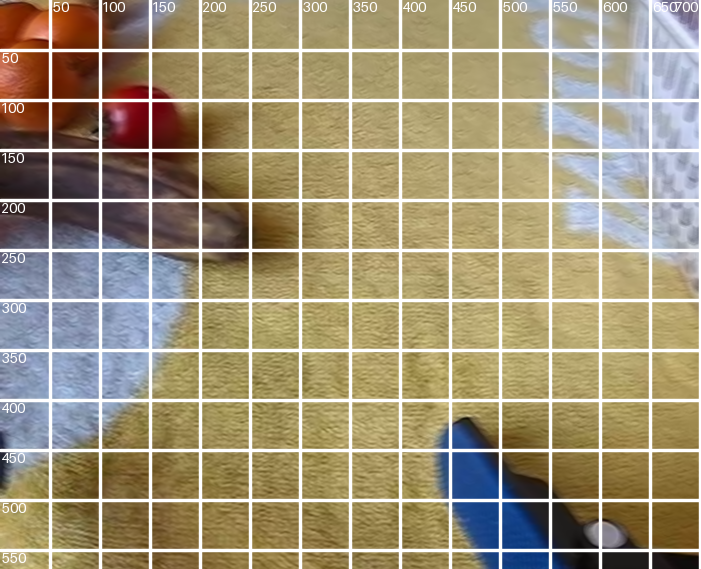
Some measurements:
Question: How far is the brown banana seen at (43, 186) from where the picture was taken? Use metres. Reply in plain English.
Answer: The depth is 0.135 m.

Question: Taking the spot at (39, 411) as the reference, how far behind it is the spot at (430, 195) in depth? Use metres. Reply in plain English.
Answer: I'd say 0.052 m.

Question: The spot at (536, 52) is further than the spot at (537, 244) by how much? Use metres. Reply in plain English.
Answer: by 0.065 m

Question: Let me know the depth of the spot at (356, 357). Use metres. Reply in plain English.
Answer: Around 0.141 m.

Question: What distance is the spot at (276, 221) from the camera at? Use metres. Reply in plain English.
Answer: Estimated at 0.165 m.

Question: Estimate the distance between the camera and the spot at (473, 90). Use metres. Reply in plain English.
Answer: That's 0.210 m.

